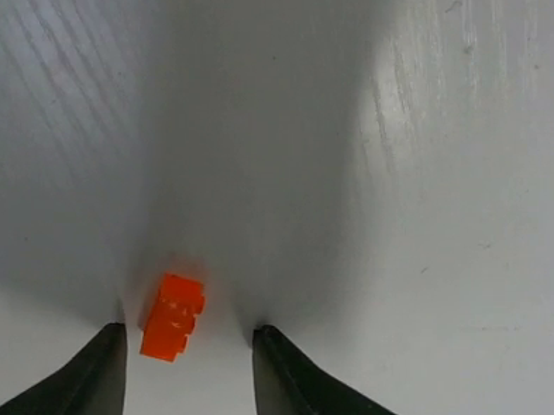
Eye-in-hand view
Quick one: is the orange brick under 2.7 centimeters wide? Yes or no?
Yes
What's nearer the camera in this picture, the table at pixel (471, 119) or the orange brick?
The table
